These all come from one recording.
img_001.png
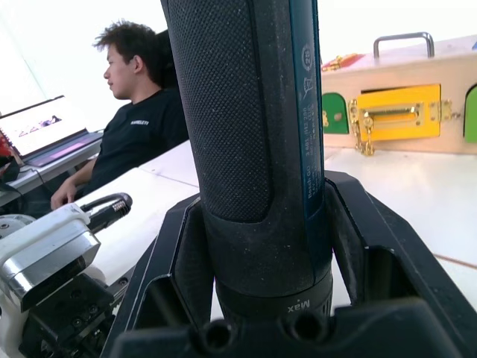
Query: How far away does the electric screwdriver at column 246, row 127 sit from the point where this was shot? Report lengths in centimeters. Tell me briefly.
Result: Somewhere near 6.4 cm.
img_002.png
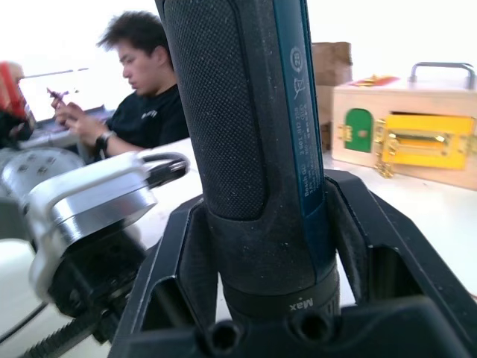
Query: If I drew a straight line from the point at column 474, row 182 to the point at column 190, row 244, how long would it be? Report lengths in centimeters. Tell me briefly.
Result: Roughly 44.5 cm in a straight line.
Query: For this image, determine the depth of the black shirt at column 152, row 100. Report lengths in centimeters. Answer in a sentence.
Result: Its depth is about 104.7 cm.
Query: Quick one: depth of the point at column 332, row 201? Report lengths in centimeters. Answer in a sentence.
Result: I'd say 7.8 cm.
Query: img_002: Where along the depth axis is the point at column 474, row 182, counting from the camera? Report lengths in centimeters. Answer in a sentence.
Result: The camera is 37.8 cm from the point at column 474, row 182.
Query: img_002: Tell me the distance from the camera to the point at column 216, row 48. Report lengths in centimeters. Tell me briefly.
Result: Somewhere near 6.2 cm.
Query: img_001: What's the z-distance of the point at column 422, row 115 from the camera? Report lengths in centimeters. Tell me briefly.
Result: Estimated at 37.3 cm.
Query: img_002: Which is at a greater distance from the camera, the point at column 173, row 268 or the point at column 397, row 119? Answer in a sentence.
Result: The more distant is the point at column 397, row 119.
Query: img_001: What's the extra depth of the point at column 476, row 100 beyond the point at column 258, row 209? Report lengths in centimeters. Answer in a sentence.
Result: The point at column 476, row 100 sits 26.7 cm further back.
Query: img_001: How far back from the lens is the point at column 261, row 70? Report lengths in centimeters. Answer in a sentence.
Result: It's roughly 6.0 cm from the lens.
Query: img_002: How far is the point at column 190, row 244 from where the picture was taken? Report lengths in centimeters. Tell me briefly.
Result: 7.1 cm, roughly.
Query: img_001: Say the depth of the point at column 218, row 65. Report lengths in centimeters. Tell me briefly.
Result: About 6.2 cm.
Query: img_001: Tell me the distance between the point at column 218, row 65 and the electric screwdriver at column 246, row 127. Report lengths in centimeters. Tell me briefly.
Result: Approximately 1.4 cm.
